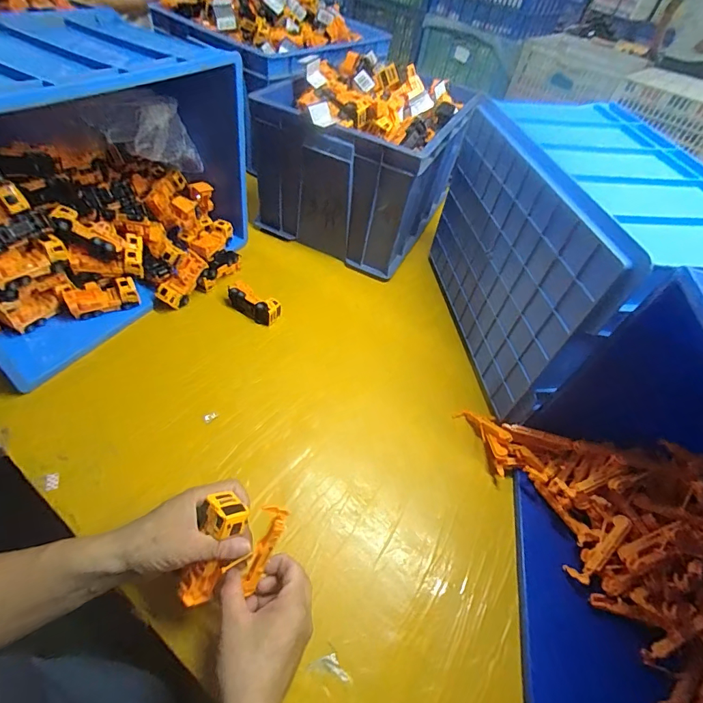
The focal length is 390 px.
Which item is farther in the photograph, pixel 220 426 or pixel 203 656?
pixel 220 426

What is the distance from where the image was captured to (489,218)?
66.5cm

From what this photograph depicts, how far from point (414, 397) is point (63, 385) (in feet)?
1.764

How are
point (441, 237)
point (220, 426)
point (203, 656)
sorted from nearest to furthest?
1. point (203, 656)
2. point (220, 426)
3. point (441, 237)

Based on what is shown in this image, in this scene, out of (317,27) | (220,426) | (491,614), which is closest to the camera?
(491,614)

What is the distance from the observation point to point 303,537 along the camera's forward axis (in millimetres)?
488

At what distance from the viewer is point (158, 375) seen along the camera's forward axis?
0.613m

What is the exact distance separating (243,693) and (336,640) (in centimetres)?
14.0

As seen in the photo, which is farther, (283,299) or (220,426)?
(283,299)

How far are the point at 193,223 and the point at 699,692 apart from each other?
38.83 inches

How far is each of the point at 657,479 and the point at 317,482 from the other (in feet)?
1.507

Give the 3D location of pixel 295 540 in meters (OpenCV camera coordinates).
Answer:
(-0.069, 0.235, 0.485)

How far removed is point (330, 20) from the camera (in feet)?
3.362

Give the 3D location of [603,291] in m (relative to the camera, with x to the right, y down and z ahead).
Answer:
(0.276, -0.066, 0.428)

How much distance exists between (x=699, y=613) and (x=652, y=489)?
0.137 metres

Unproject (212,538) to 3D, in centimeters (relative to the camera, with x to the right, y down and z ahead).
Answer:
(-13.5, 18.1, 37.7)

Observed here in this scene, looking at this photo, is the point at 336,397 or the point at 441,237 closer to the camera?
the point at 336,397

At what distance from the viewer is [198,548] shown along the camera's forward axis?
36.8cm

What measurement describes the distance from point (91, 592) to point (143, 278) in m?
0.490

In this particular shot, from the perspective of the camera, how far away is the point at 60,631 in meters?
0.471

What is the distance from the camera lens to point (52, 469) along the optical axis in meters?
0.490

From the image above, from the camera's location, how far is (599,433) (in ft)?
1.855

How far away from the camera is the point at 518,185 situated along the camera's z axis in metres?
0.583
